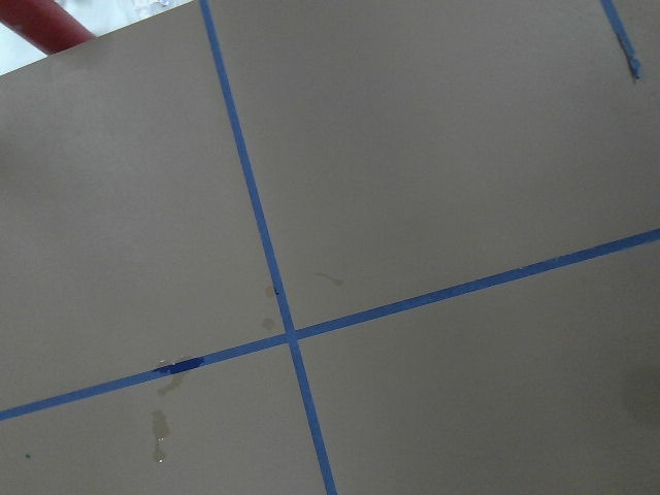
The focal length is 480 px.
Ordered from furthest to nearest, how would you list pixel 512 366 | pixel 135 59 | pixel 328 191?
pixel 135 59
pixel 328 191
pixel 512 366

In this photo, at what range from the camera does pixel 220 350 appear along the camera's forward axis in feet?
1.631

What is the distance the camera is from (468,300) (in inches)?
18.28

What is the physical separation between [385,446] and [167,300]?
0.268 metres

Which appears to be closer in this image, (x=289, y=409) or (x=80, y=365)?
(x=289, y=409)

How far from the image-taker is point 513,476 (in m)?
0.440

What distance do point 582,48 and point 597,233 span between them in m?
0.186

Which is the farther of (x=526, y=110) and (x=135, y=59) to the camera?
(x=135, y=59)

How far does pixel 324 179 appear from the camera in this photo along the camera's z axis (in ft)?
1.643

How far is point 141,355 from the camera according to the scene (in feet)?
1.672

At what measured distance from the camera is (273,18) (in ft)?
1.744

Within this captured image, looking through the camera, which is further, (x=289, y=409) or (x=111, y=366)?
(x=111, y=366)

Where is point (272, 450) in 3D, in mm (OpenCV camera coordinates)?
(-57, 199, 477)

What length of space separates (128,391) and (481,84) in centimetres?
48.6

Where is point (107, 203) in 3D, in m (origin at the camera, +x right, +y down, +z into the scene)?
(-0.249, -0.052, 0.536)

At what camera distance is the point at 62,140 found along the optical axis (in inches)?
21.83

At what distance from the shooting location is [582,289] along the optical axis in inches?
17.69

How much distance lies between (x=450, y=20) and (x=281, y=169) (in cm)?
23.5

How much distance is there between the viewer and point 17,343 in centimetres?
53.4

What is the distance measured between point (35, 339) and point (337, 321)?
1.114ft

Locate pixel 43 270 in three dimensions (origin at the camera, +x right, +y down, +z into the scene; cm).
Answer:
(-32.3, 2.3, 53.9)

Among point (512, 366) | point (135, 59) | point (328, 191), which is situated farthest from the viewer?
point (135, 59)

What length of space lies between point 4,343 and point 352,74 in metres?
0.487
